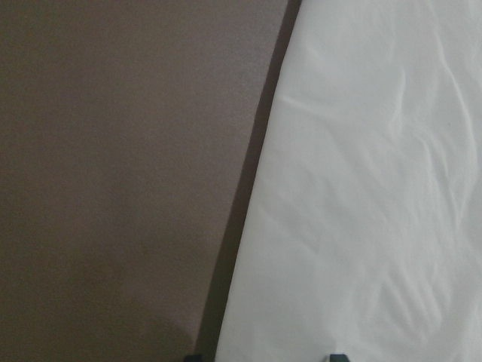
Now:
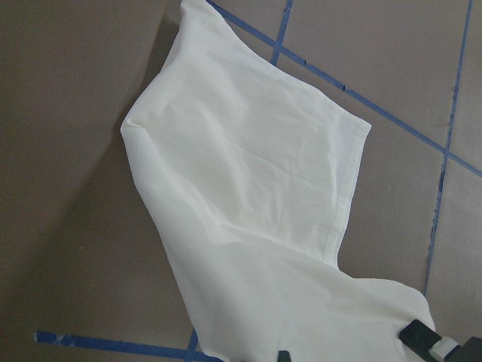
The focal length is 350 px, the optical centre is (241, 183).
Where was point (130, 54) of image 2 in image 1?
[243, 12]
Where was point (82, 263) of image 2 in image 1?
out of view
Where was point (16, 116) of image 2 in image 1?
out of view
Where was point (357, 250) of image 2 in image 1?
out of view
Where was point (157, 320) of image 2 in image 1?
out of view
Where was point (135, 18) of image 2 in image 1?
out of view
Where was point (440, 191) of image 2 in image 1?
out of view
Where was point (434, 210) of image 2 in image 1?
out of view
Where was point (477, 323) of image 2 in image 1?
out of view
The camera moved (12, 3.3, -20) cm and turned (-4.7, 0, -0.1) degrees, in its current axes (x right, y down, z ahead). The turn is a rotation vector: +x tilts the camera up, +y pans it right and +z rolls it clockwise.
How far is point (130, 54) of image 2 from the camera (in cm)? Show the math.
In image 1: (243, 12)
Lens distortion: small
Corrected for the turn = (243, 12) rotated by (4.7, 0, 0.1) degrees = (243, -25)
Shift in x = 243 − 130 = 113 px
Pixels from centre = 243 − 241 = 2 px
Depth = (focal length × move right − pixels from centre × move ahead) ÷ shift = (350 × 12 − 2 × (-20)) ÷ 113 = (4200 − (-40)) ÷ 113 = 4240 ÷ 113 = 37.5 cm
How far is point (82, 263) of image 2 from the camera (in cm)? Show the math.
In image 1: out of view, so can't triangulate
Depth by eye ≈ 34.1 cm
